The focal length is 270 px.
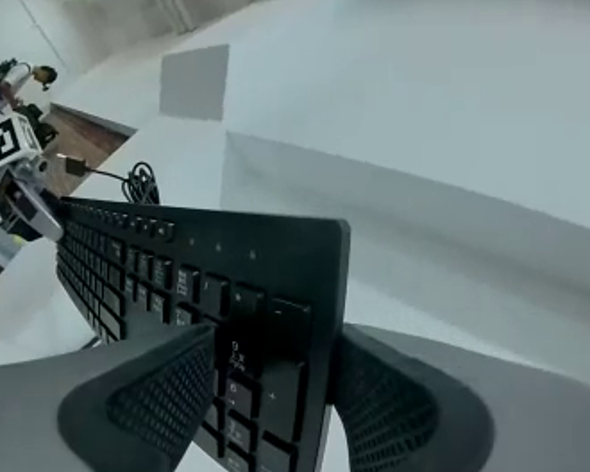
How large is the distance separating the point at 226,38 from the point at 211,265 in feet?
2.40

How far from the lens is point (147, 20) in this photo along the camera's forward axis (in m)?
2.57

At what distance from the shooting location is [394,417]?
3.02 inches

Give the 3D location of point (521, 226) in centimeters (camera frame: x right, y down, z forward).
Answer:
(34.8, -0.3, 35.2)

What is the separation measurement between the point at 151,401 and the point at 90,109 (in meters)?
2.15

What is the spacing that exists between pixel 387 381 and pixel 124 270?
15.2cm

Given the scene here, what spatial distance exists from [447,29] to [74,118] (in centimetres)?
289.4

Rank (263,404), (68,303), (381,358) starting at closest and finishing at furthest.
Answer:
(381,358)
(263,404)
(68,303)

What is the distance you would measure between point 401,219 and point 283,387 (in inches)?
19.16

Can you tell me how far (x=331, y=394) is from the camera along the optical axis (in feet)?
0.33

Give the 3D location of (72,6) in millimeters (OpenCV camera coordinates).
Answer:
(-3753, -3693, 2636)

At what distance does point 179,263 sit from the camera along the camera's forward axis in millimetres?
124

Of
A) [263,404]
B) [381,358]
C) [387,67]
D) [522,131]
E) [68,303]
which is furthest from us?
[387,67]

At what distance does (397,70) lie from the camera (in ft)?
1.85

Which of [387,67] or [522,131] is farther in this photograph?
[387,67]

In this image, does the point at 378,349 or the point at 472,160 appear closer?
the point at 378,349

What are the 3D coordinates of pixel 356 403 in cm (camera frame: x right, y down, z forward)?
(2.3, 6.2, 9.4)

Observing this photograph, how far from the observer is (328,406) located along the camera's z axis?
0.327ft

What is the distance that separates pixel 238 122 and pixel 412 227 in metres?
0.48

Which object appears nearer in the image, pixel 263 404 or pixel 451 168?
pixel 263 404

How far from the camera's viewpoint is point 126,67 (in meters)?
1.96

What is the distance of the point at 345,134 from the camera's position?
49.6 cm

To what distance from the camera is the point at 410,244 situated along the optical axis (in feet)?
1.72
